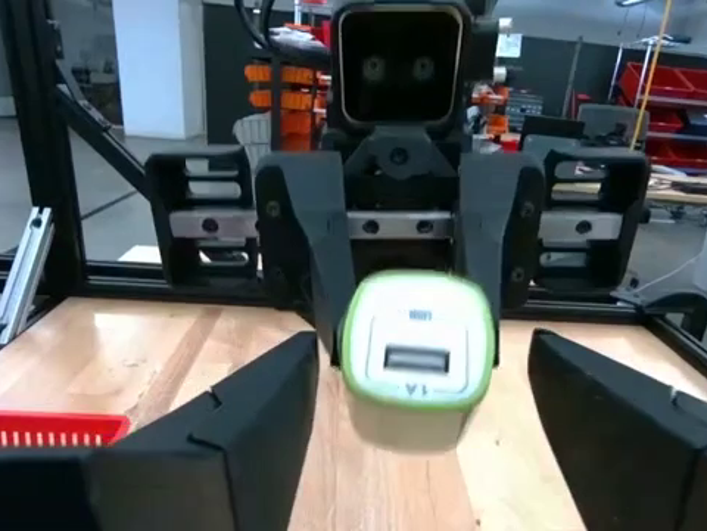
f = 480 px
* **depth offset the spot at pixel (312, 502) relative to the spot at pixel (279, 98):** -197.9 cm
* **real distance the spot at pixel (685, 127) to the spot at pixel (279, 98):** 386.8 cm
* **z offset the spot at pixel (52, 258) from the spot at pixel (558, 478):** 19.8 cm
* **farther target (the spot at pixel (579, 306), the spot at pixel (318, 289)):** the spot at pixel (579, 306)
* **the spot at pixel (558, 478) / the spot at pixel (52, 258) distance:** 55.5 cm
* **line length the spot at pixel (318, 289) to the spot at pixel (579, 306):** 57.2 cm
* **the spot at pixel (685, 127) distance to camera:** 415.3 cm
